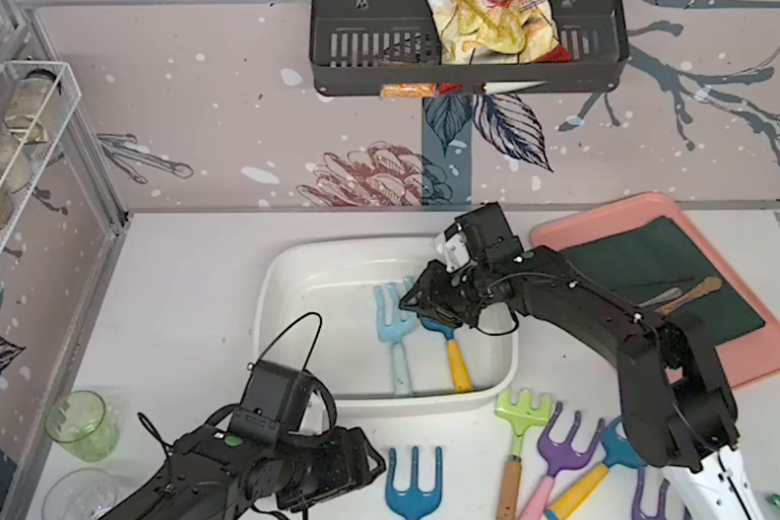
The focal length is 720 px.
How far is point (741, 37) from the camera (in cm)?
106.1
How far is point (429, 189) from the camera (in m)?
1.258
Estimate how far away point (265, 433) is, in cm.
68.3
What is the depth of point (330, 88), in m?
0.936
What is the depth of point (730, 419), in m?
0.684
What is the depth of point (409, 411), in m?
0.983
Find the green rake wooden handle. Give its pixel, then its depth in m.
(521, 415), 0.977 m
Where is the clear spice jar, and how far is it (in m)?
(31, 105), 0.866 m
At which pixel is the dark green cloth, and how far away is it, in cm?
(658, 250), 116.4 cm
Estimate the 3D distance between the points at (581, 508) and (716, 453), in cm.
27.7
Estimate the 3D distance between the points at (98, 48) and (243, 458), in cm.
72.3
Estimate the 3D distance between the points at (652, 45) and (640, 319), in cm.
54.5
